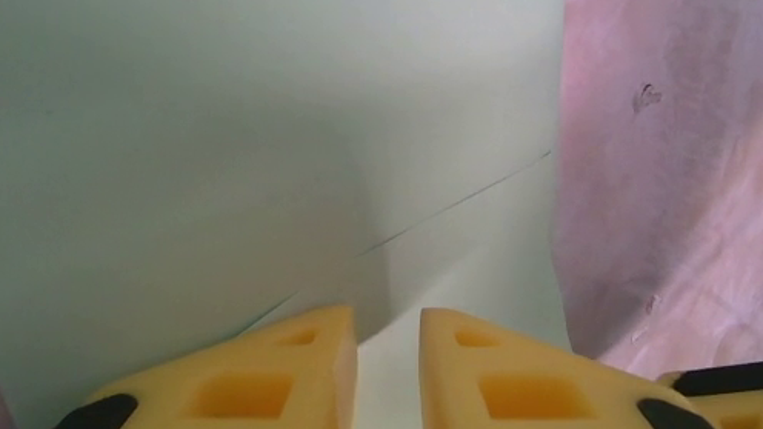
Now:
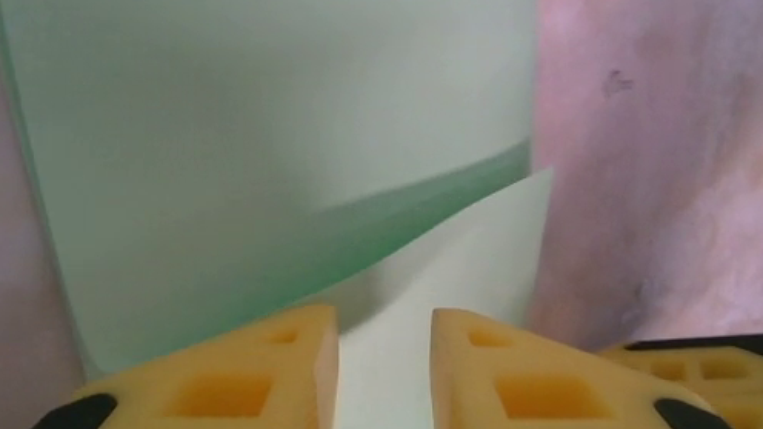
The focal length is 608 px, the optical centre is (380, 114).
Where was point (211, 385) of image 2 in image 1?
on the gripper
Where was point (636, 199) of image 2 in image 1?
[654, 214]
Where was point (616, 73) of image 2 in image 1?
[646, 85]
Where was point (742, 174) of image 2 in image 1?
[749, 181]
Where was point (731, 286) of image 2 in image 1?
[730, 292]
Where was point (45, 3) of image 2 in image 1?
[25, 30]
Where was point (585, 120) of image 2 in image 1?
[614, 136]
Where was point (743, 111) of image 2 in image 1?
[756, 117]
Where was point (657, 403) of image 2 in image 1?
on the gripper
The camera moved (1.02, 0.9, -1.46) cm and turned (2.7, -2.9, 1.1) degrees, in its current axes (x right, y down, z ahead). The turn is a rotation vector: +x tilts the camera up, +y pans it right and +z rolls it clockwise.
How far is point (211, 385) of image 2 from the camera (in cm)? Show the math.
Match in image 1: it moves with the camera, so can't triangulate
Estimated depth ≈ 7.1 cm
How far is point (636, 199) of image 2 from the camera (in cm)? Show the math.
Match in image 1: (654, 214)
Lens distortion: small
Corrected for the turn = (654, 214) rotated by (-2.7, 2.9, -1.1) degrees = (697, 241)
Parallax in x = 697 - 636 = 61 px
Pixels from centre = 697 - 380 = 317 px
Depth = (focal length · move right - pixels from centre · move ahead) / parallax = (608 · 1.02 - 317 · (-1.46)) / 61 = (620.16 - (-462.82)) / 61 = 1082.98 / 61 = 17.8 cm
